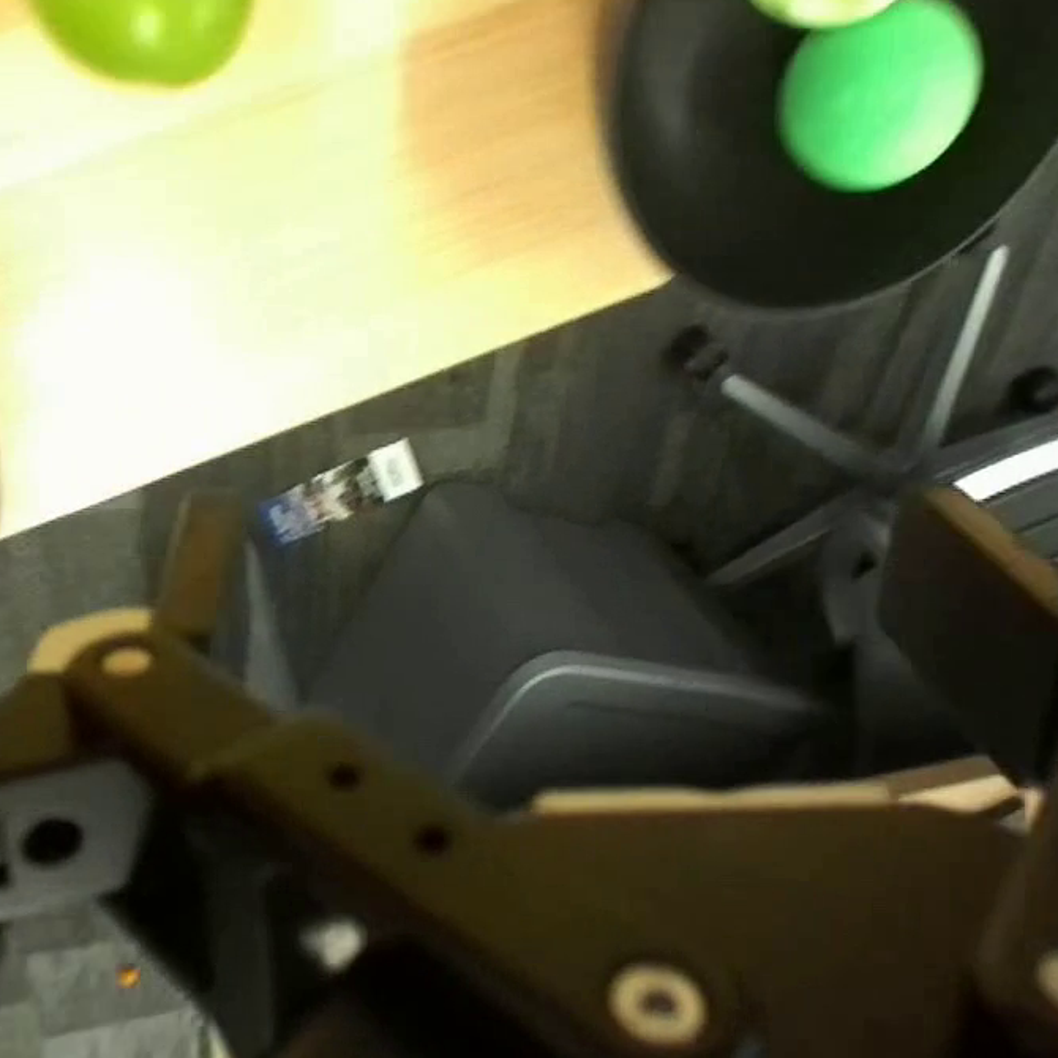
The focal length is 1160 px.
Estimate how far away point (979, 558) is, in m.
0.135
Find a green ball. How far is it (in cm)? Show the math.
Pixel: (880, 87)
Opposite edges: (854, 23), (914, 174)
Apparent size = √((914 - 854)² + (174 - 23)²) = 162 px
Real size ≈ 5.1 cm
Distance = focal length × real size / apparent size = 1160 × 5.1 / 162 = 36.5 cm
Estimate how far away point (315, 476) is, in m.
1.323
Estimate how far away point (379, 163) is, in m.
0.385
